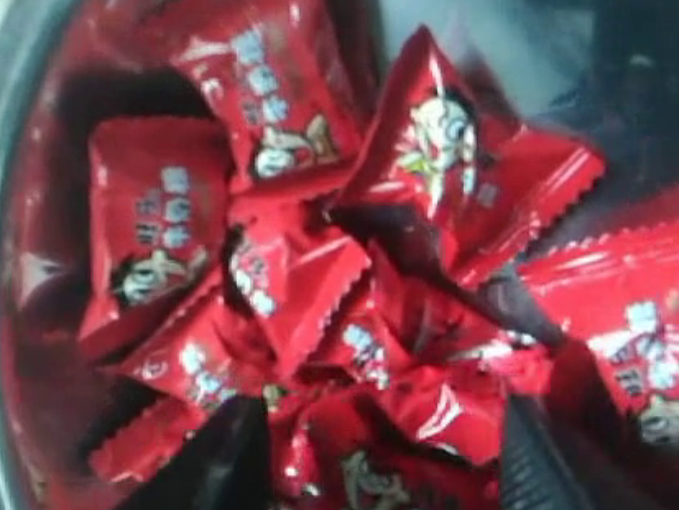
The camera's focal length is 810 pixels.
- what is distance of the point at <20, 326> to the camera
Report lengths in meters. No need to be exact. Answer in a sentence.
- Looking through the camera, the point at <20, 326> is about 0.14 meters away.
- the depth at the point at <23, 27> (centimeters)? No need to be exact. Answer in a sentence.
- Along the camera's viewing axis, the point at <23, 27> is 11 centimeters out.
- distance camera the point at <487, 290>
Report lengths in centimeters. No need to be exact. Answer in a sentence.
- The point at <487, 290> appears at a camera distance of 13 centimeters.
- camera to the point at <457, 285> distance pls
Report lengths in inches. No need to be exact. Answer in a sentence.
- In this image, the depth of the point at <457, 285> is roughly 5 inches.
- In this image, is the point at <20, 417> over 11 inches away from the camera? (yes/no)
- no
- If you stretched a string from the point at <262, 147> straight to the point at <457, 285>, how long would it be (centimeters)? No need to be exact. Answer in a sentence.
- As the crow flies, the point at <262, 147> to the point at <457, 285> is 4 centimeters.
